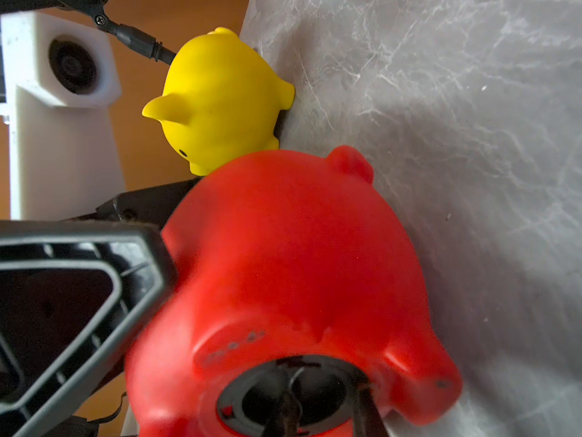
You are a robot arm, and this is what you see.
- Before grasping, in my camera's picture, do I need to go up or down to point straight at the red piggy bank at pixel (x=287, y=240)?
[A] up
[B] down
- [A]
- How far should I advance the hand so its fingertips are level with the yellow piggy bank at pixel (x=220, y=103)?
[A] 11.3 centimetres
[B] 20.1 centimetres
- [B]
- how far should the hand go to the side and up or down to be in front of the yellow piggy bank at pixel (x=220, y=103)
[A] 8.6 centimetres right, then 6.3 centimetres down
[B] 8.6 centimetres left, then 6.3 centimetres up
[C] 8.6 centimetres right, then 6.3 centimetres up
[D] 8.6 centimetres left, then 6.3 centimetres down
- [B]
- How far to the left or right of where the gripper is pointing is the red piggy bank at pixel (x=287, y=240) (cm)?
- 1.0 centimetres left
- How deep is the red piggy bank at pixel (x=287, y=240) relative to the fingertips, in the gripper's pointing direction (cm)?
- 0.6 centimetres
